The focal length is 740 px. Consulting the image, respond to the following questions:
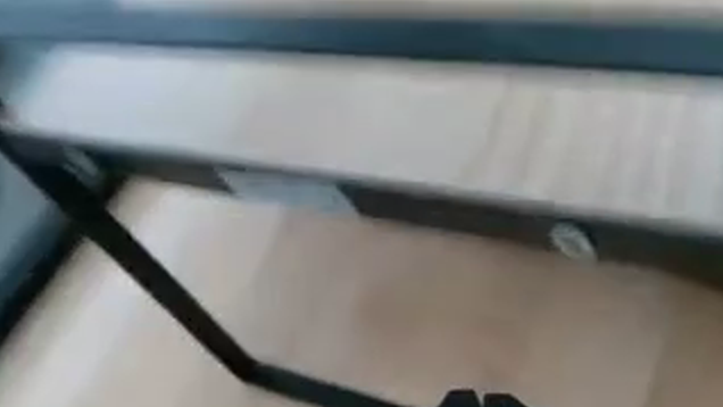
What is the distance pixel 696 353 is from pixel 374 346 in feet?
0.416

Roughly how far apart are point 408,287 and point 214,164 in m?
0.165

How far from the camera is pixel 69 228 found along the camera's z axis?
16.70 inches

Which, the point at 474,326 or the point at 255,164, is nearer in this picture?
the point at 255,164

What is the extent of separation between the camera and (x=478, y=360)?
28.2cm

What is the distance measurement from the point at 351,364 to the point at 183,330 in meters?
0.095

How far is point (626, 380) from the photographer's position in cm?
25.4

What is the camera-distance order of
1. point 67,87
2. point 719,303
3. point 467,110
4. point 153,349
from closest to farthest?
point 467,110, point 67,87, point 719,303, point 153,349

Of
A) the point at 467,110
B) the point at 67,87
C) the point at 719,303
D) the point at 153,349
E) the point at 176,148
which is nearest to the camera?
the point at 467,110

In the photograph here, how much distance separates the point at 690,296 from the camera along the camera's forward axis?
0.873 feet

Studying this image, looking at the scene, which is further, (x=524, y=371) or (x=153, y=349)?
(x=153, y=349)

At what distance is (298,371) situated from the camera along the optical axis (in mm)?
311

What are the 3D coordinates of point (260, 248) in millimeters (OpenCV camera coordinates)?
(-49, 23, 368)

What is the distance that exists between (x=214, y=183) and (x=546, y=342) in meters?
0.153

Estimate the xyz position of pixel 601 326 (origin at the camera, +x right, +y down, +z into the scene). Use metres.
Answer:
(0.092, 0.047, 0.272)

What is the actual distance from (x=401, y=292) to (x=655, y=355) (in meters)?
0.110

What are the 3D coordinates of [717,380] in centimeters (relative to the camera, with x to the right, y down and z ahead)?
(12.3, 6.1, 24.1)

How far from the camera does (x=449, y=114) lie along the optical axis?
0.151 metres

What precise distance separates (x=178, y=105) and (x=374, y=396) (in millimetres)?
152

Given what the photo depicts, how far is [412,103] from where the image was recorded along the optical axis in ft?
0.514

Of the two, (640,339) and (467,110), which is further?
(640,339)

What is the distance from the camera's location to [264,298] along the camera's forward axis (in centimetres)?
34.5

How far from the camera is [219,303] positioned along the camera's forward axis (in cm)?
35.4
